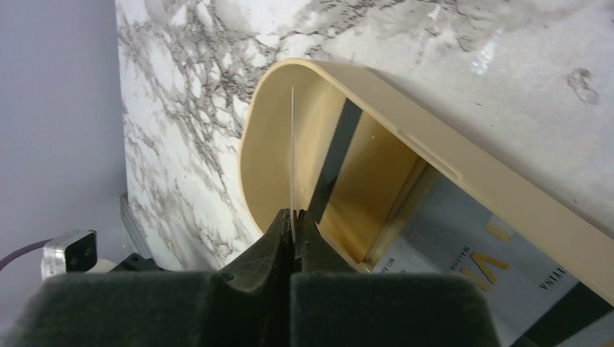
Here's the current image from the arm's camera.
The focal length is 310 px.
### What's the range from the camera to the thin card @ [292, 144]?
20 centimetres

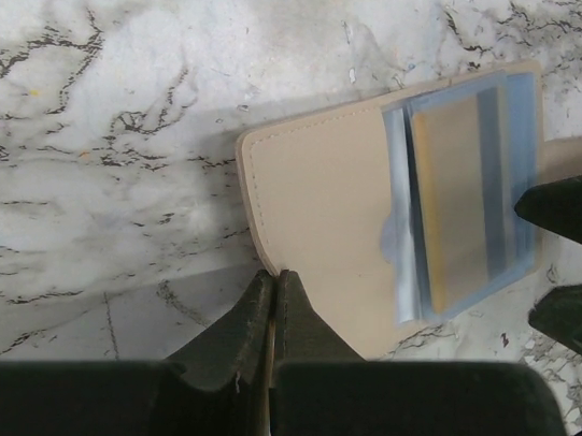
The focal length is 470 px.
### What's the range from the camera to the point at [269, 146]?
14 centimetres

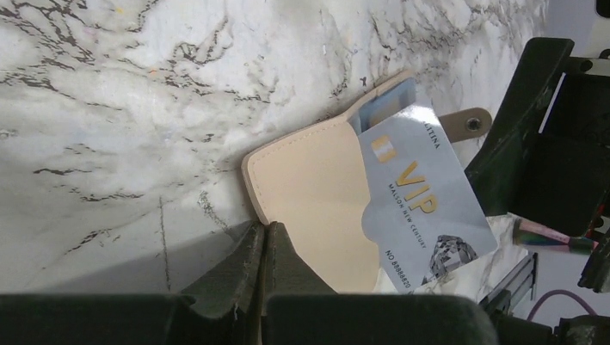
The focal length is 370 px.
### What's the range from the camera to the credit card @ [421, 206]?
18 centimetres

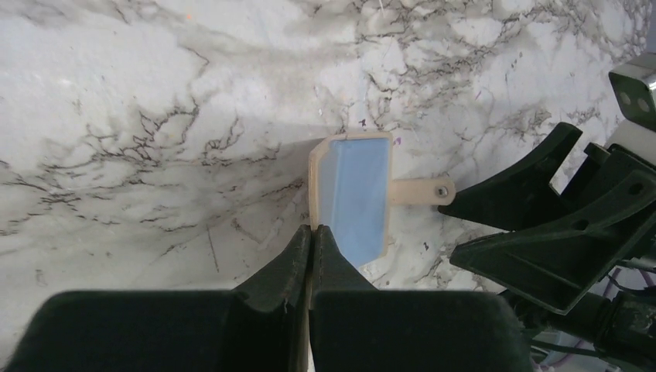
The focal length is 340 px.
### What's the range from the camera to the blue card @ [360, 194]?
24 centimetres

